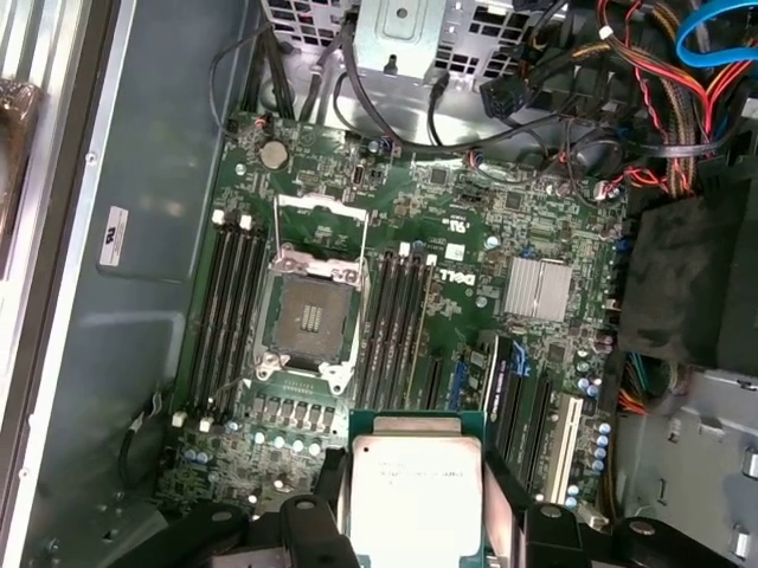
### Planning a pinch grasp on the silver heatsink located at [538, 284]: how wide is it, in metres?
0.044 metres

